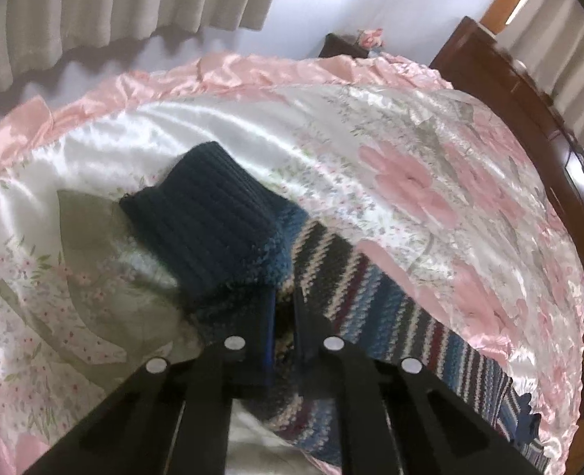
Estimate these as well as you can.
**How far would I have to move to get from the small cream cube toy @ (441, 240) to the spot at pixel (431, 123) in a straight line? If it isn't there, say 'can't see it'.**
can't see it

**Tell me which of the spot at pixel (105, 92) and the spot at pixel (75, 249) sits nearer to the lens.**
The nearer to the camera, of the spot at pixel (105, 92) and the spot at pixel (75, 249), is the spot at pixel (75, 249).

**How distant is the pink floral bedspread @ (405, 178) from the spot at pixel (278, 207)? If it isn't there, say 'can't see it'.**
The 3D distance between the spot at pixel (278, 207) and the pink floral bedspread @ (405, 178) comes to 21.4 centimeters.

